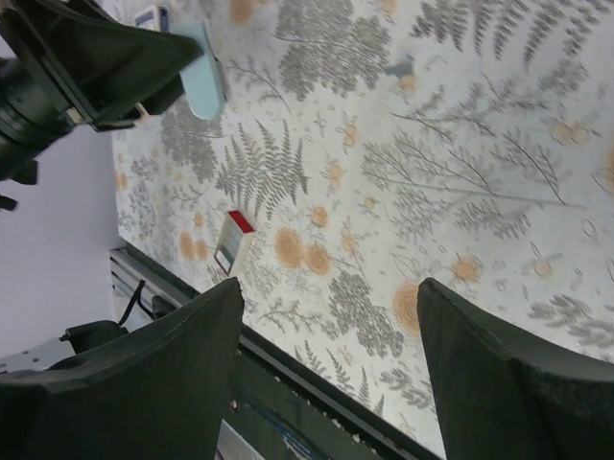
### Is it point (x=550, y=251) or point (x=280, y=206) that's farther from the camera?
point (x=280, y=206)

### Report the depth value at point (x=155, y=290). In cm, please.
65.1 cm

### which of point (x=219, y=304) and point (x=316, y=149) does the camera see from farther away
point (x=316, y=149)

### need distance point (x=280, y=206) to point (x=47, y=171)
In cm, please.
51.6 cm

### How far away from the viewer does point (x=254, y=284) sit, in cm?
45.7 cm

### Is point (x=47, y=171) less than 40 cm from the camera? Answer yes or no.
no

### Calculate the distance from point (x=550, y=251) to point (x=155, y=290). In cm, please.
56.8 cm

